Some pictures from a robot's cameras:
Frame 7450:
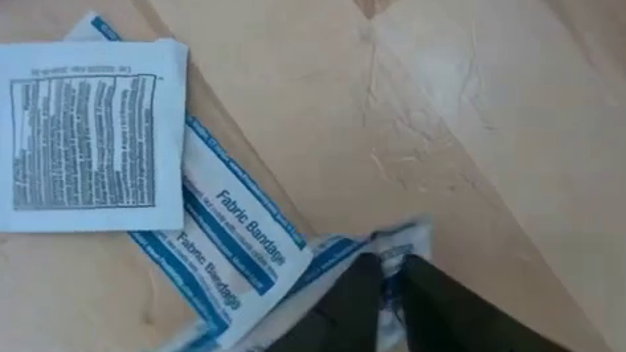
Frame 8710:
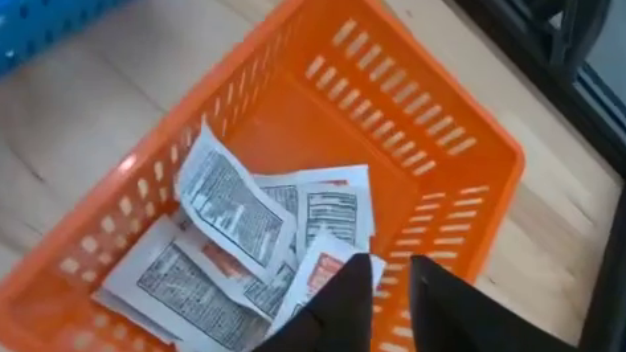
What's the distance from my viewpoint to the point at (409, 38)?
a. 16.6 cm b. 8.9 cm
a.
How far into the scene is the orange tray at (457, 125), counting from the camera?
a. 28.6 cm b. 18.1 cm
b.
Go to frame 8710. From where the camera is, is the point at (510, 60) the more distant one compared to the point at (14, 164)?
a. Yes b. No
a.
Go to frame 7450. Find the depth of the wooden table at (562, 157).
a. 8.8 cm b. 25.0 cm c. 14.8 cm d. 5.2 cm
a.
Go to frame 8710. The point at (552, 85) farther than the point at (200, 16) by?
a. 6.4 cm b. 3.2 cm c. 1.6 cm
a.
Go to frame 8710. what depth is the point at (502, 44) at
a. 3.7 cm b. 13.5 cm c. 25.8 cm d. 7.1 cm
c.
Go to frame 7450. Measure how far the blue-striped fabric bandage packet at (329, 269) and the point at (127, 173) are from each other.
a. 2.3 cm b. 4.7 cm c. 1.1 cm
b.
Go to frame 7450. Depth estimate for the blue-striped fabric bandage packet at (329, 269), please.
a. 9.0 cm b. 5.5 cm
a.
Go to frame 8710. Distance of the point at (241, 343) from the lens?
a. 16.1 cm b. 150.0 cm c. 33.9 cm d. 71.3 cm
a.
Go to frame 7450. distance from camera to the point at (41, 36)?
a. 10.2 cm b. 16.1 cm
a.
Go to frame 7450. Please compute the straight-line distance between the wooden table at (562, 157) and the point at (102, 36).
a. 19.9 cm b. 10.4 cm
b.
